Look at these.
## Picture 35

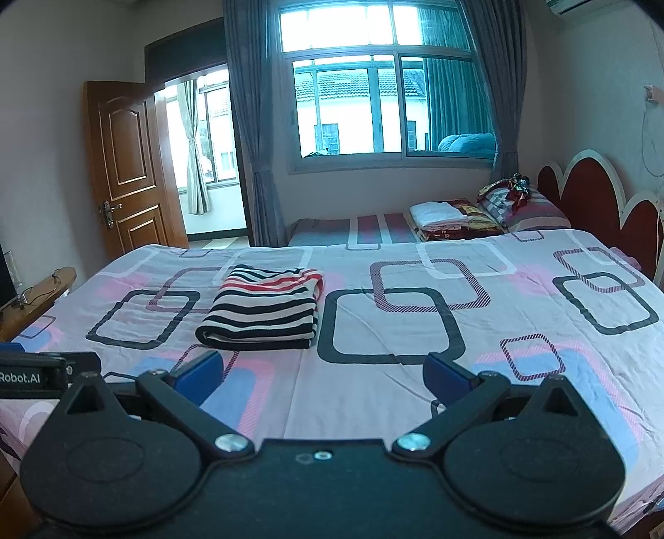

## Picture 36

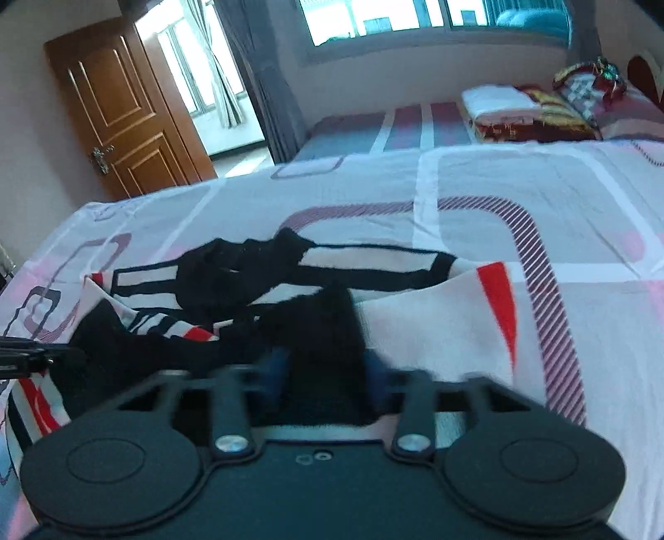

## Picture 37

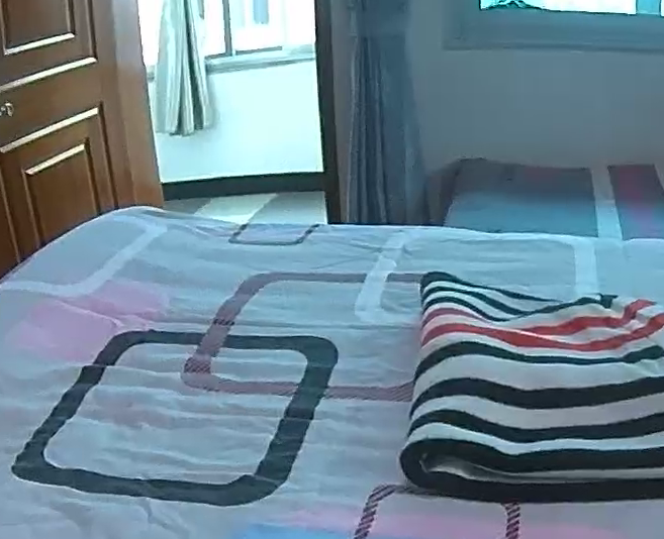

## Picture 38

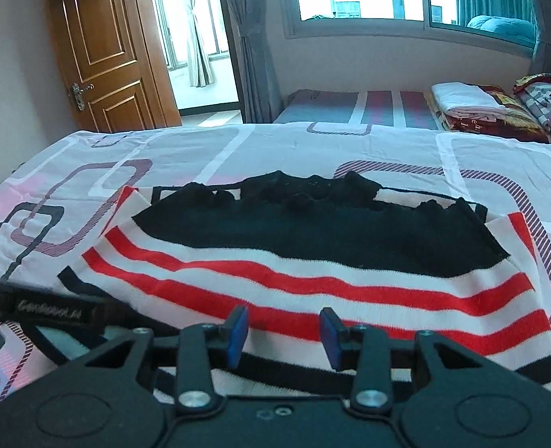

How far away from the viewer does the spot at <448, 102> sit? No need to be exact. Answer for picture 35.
Around 3.0 meters.
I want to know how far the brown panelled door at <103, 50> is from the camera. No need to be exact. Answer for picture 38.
Around 1.6 meters.
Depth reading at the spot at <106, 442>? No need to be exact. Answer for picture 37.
Maybe 0.6 meters.
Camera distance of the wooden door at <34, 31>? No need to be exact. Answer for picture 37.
About 2.1 meters.
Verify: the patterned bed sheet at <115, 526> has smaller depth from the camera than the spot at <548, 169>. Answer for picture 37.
yes
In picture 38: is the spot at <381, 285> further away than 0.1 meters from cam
yes
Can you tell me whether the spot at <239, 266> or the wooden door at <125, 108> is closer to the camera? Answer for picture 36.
That's the spot at <239, 266>.
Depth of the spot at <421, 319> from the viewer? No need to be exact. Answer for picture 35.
I'd estimate 0.5 meters.
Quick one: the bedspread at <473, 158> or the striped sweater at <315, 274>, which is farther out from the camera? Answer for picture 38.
The bedspread is further.
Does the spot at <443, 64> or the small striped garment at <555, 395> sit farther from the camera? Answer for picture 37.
The more distant is the spot at <443, 64>.
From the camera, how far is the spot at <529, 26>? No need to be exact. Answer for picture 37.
I'd estimate 2.2 meters.
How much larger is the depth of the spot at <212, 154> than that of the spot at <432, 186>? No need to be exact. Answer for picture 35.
Estimated 1.6 meters.
